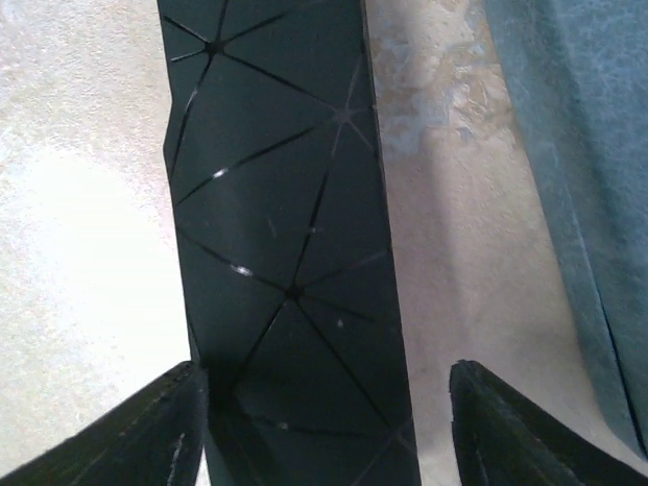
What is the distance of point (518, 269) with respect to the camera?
12.6 cm

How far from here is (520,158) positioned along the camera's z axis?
124mm

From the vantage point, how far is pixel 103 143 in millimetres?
129

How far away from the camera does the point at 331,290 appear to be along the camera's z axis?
0.307 ft

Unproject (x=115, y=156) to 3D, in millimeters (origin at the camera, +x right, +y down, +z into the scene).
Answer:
(-66, -27, 129)

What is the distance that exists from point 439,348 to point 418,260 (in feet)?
0.096

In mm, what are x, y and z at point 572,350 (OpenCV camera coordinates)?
(79, 34, 128)

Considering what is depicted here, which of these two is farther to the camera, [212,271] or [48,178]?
[48,178]

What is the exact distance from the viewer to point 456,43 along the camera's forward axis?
0.399 feet

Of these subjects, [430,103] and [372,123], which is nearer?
[372,123]

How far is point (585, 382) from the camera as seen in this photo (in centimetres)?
12.8

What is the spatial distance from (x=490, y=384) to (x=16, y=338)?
14.7cm

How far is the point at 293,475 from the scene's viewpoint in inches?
3.78

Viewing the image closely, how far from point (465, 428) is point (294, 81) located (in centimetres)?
8.5

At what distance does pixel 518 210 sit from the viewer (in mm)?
125

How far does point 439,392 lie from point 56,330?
5.02 inches

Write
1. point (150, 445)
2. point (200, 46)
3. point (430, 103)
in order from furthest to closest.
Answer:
1. point (430, 103)
2. point (200, 46)
3. point (150, 445)

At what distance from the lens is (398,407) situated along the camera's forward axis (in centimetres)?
9.8

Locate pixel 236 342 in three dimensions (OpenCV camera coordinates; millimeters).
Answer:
(-20, 23, 95)

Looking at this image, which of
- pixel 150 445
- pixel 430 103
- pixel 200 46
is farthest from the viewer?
pixel 430 103

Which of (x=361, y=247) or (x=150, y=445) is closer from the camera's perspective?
(x=150, y=445)

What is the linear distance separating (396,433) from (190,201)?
7.4 centimetres

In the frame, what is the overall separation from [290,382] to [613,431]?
10.3 centimetres
